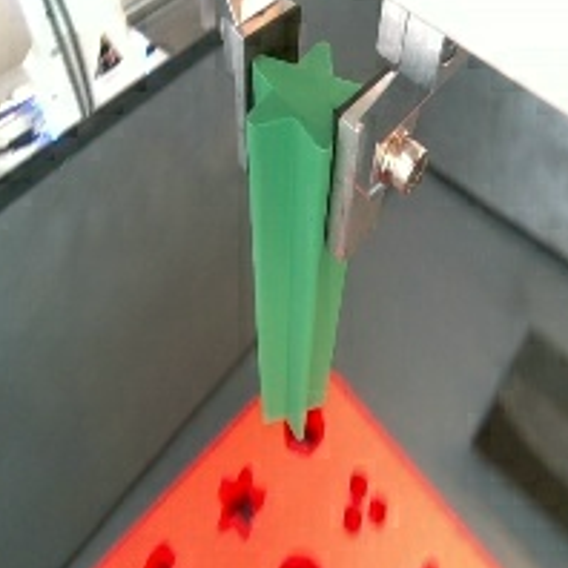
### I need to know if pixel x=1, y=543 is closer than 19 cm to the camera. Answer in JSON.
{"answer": false}

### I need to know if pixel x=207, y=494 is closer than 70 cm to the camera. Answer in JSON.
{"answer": true}

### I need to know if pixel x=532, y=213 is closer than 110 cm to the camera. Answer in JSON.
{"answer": true}

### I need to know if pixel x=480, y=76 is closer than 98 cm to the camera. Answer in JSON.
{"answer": true}

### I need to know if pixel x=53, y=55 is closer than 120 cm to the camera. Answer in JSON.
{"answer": true}

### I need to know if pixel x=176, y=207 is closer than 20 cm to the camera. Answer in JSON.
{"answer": false}

